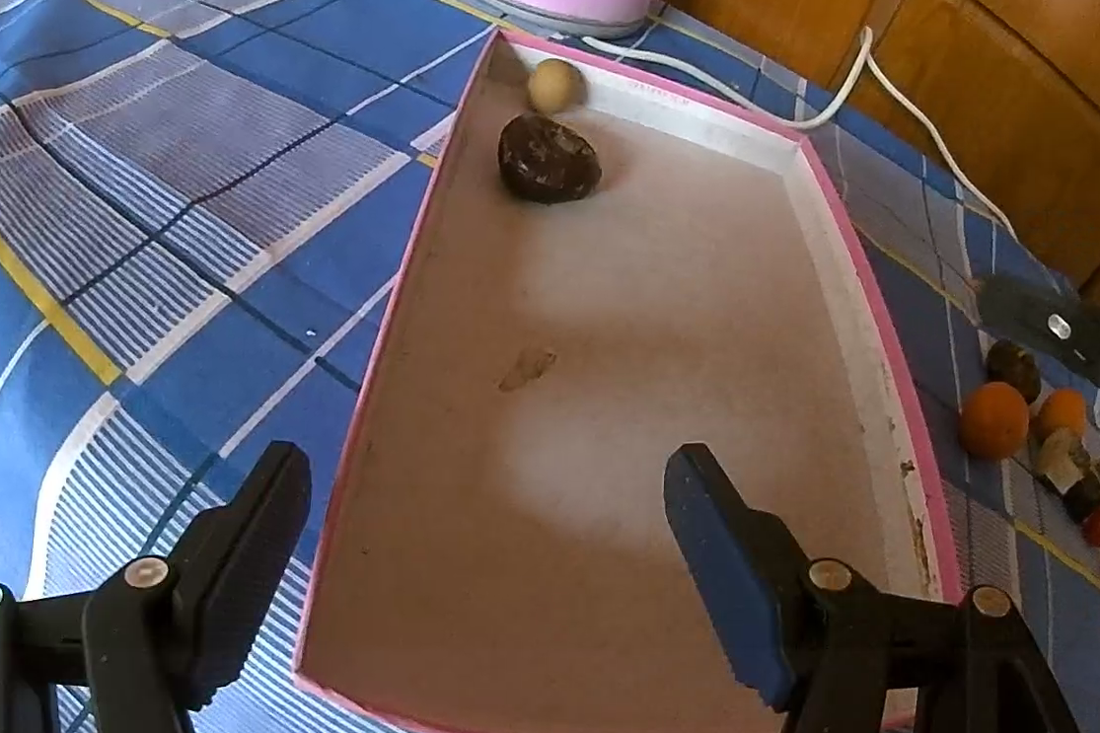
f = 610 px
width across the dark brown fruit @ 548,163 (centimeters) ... 4
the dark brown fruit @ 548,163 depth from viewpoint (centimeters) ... 23
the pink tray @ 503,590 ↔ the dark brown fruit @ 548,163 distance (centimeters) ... 16
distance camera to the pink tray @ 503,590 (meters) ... 0.14
